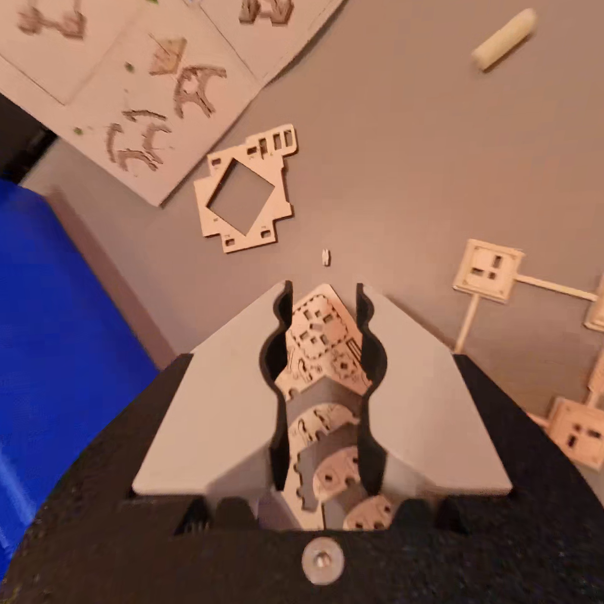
When the surface at (113,297) and the surface at (161,508) are compared by camera distance, the farther is the surface at (113,297).
The range from the camera to the surface at (209,399) is 82 millimeters.
Between the surface at (249,161) and the surface at (564,190), the one that comes first in depth is the surface at (564,190).
Relative to the camera, the surface at (513,30) sits at a depth of 158 millimeters.
The distance from the camera to the surface at (47,378) is 152 millimeters.
The real-world distance between the surface at (564,190) and the surface at (161,508) is approximately 194 millimeters.
